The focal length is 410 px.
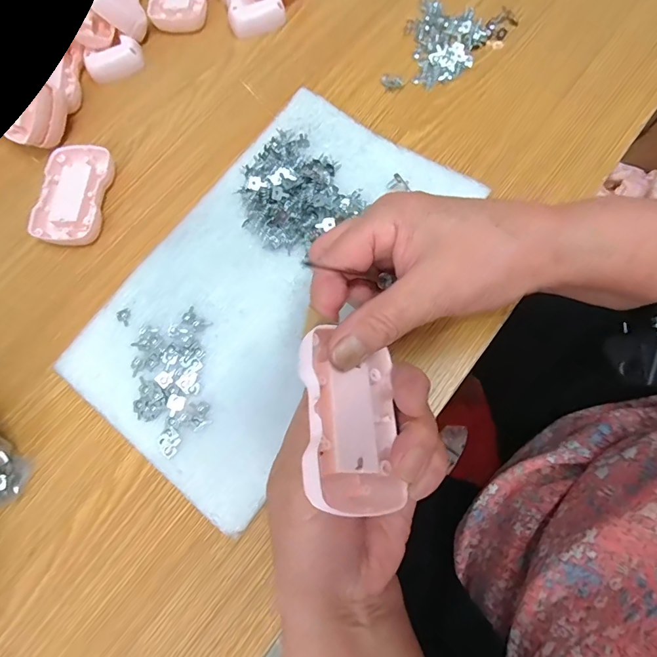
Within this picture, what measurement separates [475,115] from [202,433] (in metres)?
0.337

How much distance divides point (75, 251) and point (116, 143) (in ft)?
0.359

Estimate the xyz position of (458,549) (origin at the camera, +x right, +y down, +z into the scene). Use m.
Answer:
(0.102, 0.173, 0.318)

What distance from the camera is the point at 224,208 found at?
0.327 m

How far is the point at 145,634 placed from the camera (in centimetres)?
25.5

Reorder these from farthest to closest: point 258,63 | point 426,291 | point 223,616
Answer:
point 258,63, point 223,616, point 426,291

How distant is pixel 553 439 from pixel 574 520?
0.290 ft

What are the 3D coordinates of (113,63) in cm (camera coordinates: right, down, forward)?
(-20.1, -24.8, 38.0)

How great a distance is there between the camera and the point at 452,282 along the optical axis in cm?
18.7

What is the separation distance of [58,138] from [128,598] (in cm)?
37.4

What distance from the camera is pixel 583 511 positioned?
0.850 feet

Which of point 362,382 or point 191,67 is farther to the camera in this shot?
point 191,67

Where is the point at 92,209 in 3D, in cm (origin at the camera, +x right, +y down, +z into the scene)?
(-19.6, -9.9, 33.6)

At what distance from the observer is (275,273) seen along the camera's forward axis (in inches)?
12.07

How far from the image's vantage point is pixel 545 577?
240 mm

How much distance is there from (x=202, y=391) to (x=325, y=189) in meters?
0.177

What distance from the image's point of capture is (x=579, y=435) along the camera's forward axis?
0.315 metres

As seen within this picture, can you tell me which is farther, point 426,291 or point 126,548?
point 126,548

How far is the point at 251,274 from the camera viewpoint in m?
0.309

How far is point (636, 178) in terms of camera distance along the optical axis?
0.934 meters

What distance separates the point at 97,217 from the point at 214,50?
0.663ft

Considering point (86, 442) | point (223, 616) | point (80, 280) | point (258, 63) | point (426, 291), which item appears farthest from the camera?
point (258, 63)
